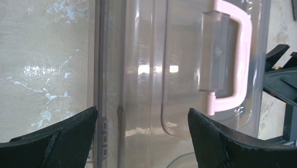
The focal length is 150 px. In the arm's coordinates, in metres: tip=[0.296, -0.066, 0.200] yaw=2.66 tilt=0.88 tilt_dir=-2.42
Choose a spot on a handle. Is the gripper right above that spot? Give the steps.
Handle: at (242, 63)
Spot straight below the gripper: (110, 93)
Error right in the image ~ 0.118 m
Error up in the image ~ 0.050 m
Image right, in the arm's axes = (cos(yaw), sin(yaw)) = (cos(2.66), sin(2.66)) = (-0.886, 0.463)
Image up, in the arm's axes = (-sin(yaw), cos(yaw)) = (-0.463, -0.886)
Move = error right * image right + error up * image up = 0.118 * (-0.886, 0.463) + 0.050 * (-0.463, -0.886) = (-0.128, 0.010) m
New position = tip + move = (0.296, -0.066) + (-0.128, 0.010) = (0.168, -0.056) m
Distance to move = sqrt((-0.128)**2 + 0.010**2) = 0.128 m
Lined up (within 0.02 m)? 0.128 >= 0.02, so no
